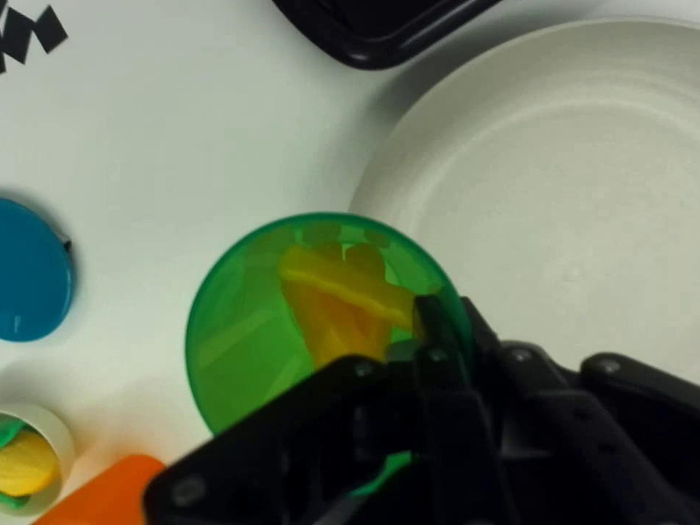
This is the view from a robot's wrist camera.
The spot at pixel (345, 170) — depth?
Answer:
Looks like 304 millimeters.
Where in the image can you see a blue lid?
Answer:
(5, 269)
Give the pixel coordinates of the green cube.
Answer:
I don't see the green cube anywhere in the frame.
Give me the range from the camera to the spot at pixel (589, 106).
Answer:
That's 274 millimeters.
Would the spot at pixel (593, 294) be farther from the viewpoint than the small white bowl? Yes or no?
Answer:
No.
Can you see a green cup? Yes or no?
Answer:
Yes.
